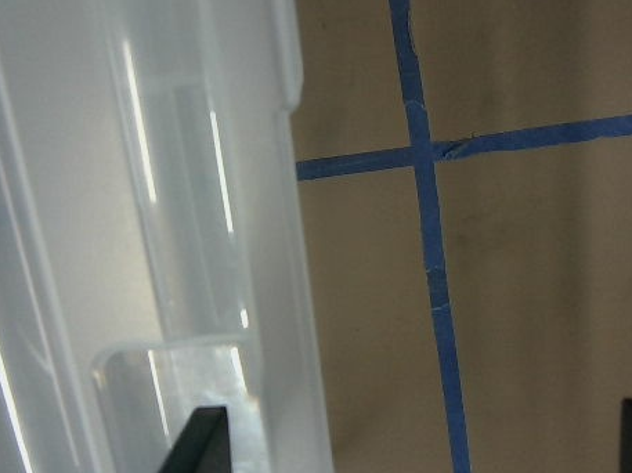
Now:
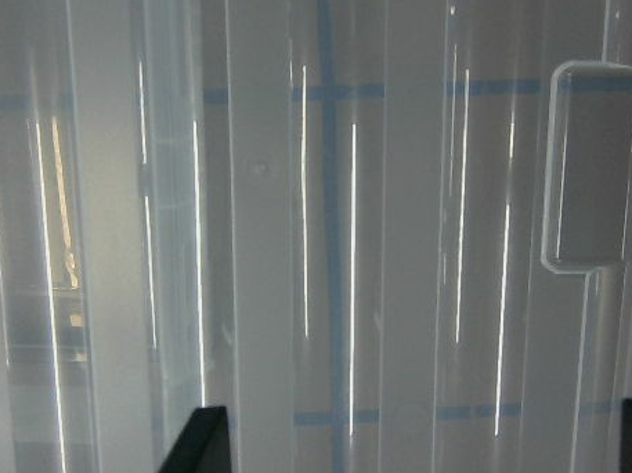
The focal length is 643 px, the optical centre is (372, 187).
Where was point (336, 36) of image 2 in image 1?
[426, 76]
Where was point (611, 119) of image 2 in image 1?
out of view
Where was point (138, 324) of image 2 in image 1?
hidden
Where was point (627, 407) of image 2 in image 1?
on the gripper
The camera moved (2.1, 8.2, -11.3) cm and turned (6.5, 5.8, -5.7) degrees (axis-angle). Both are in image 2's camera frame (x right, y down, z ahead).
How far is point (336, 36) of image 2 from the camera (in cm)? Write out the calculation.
In image 1: (426, 76)
Lens distortion: small
With the camera's turn undone = (426, 76) rotated by (-6.5, -5.8, 5.7) degrees = (368, 153)
Parallax in y = 153 - 36 = 117 px
Pixels from centre = 153 - 187 = -34 px
Depth = (focal length * move down - pixels from centre * move ahead) / parallax = (643 * 8.2 - (-34) * (-11.3)) / 117 = (5272.6 - 384.2) / 117 = 4888.4 / 117 = 41.8 cm
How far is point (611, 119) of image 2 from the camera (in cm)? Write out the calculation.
In image 1: out of view, so can't triangulate
Estimated depth: about 43.2 cm
